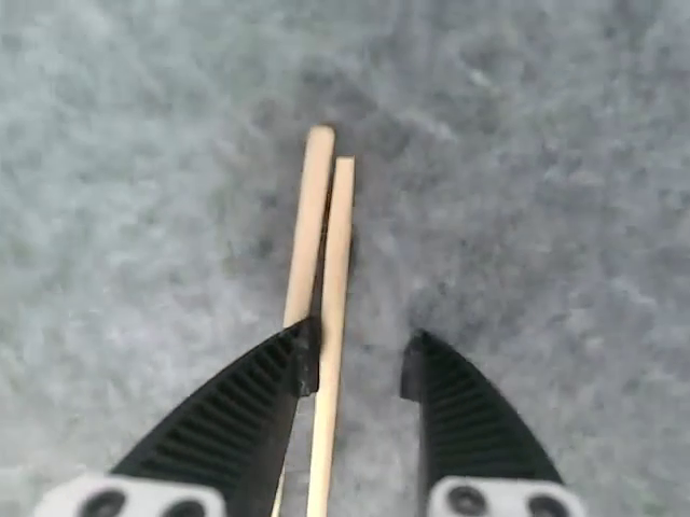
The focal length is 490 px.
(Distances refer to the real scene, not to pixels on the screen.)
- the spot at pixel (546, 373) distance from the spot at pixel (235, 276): 78 millimeters
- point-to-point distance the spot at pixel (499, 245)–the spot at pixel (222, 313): 69 millimeters
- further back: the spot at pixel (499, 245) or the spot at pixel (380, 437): The spot at pixel (380, 437)
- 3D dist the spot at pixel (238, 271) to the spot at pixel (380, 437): 58 millimeters
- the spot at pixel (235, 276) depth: 120 millimeters
